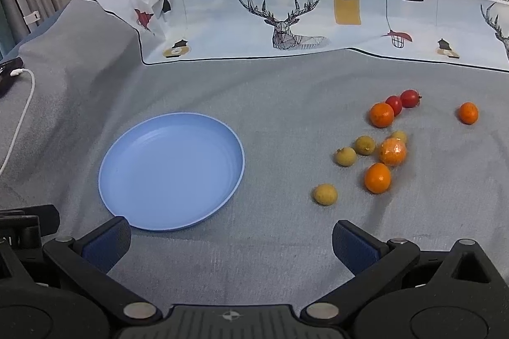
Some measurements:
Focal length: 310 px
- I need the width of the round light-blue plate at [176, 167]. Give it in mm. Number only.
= 195
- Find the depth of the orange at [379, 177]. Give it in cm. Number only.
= 34.7
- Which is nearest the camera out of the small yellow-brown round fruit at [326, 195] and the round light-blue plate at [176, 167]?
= small yellow-brown round fruit
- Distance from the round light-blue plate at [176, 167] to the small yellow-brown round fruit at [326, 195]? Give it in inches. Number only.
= 7.8
